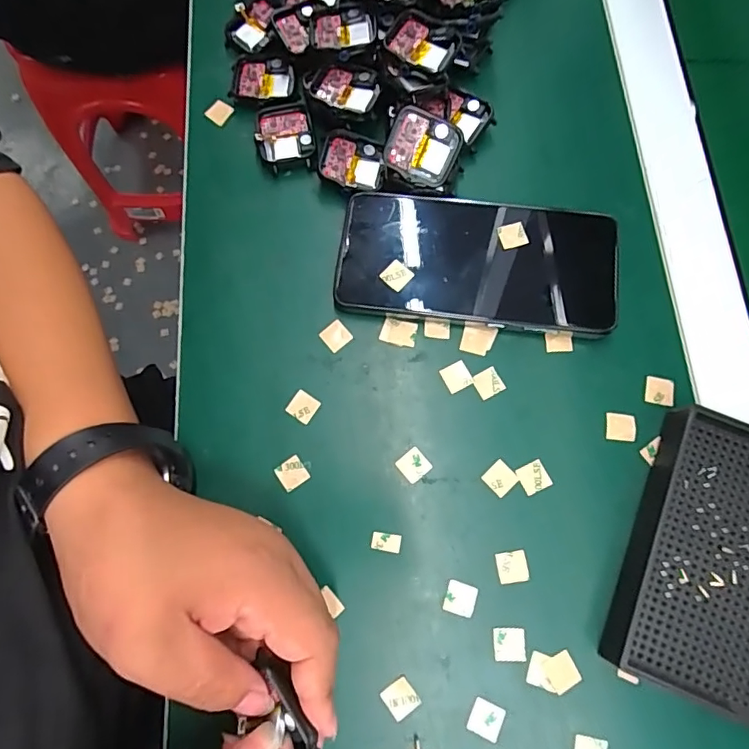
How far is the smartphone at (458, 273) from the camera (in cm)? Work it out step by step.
Edge pixels: (339, 250), (617, 278)
Physical span across the line of sight ≈ 16.9 cm
Apparent span = sqrt((617 - 339)^2 + (278 - 250)^2) = 279 px
Focal length ≈ 500 px
Depth = focal length * physical span / apparent span = 500 * 16.9 / 279 = 30.3 cm
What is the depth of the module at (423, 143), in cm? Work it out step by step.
Edge pixels: (387, 136), (455, 168)
Physical span across the line of sight ≈ 4.6 cm
Apparent span = sqrt((455 - 387)^2 + (168 - 136)^2) = 75 px
Depth = focal length * physical span / apparent span = 500 * 4.6 / 75 = 30.7 cm
